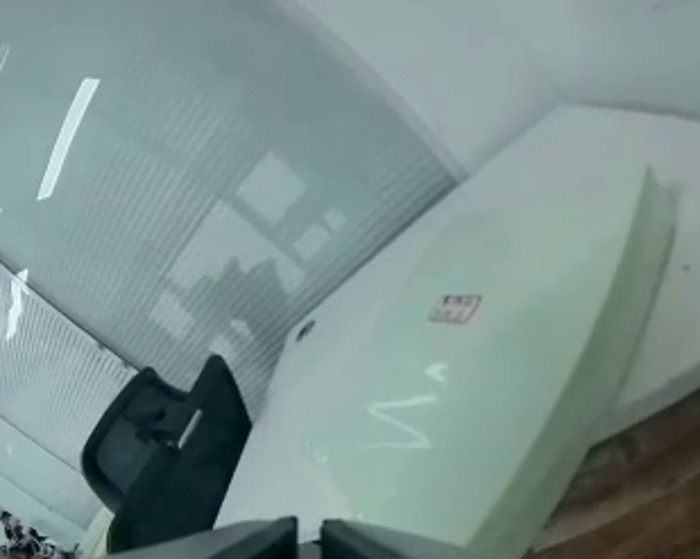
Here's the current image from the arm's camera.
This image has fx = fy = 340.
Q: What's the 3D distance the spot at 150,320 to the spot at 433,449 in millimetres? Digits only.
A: 985
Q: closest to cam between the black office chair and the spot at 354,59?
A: black office chair
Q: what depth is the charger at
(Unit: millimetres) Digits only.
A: not in frame
